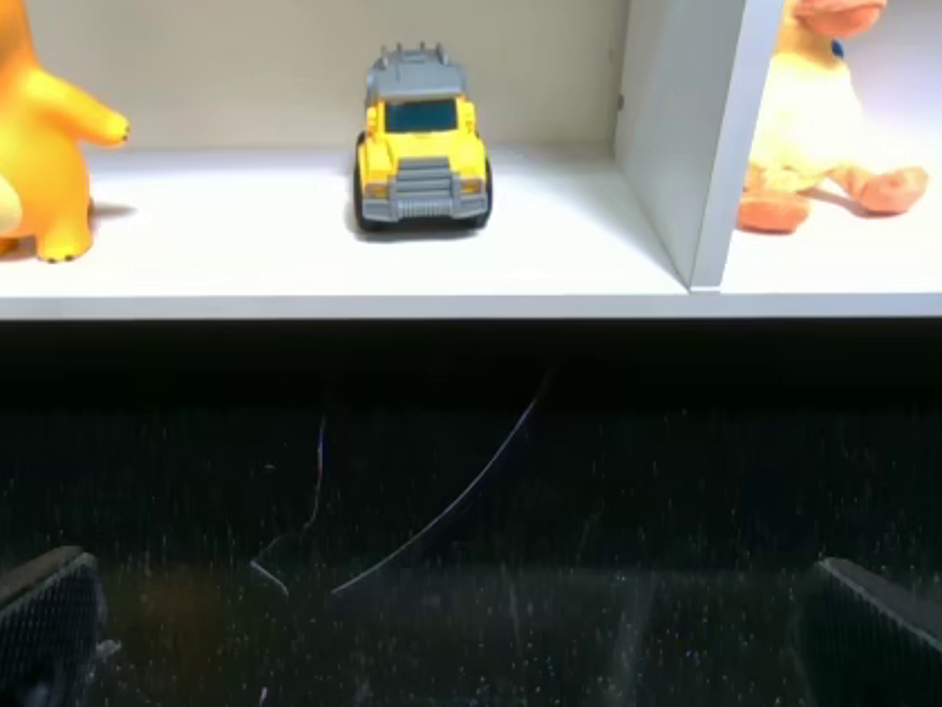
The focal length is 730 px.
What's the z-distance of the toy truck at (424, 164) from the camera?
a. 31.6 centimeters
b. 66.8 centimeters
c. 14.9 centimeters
a.
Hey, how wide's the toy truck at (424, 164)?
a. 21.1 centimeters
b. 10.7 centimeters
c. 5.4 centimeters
c.
